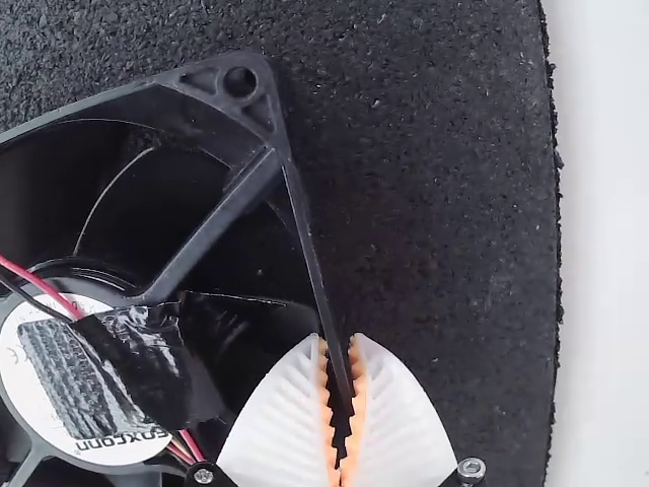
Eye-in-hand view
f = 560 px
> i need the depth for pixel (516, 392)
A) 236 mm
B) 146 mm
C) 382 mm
B
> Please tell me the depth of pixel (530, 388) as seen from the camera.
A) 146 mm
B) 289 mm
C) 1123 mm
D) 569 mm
A
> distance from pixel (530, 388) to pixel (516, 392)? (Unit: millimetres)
5 mm
